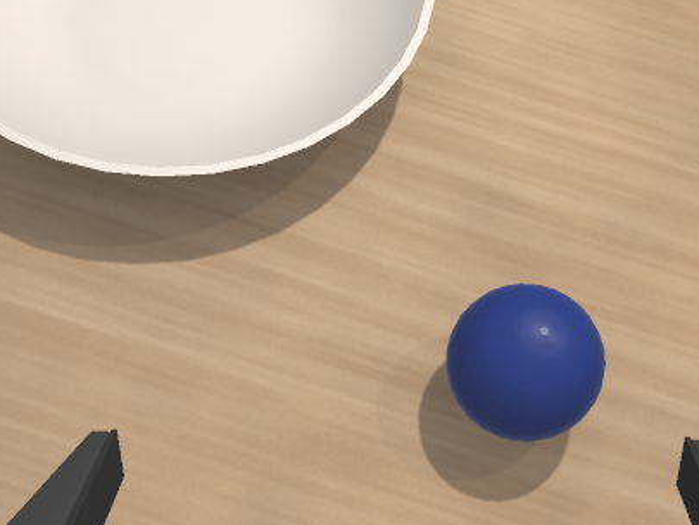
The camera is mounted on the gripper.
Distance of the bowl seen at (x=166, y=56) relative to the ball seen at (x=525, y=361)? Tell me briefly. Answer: Around 16.2 cm, point to point.
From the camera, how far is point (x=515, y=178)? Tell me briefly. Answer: Maybe 30.6 cm.
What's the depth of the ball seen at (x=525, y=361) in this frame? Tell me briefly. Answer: Maybe 23.2 cm.
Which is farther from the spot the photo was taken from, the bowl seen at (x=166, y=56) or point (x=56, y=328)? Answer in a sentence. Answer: The bowl seen at (x=166, y=56) is farther.
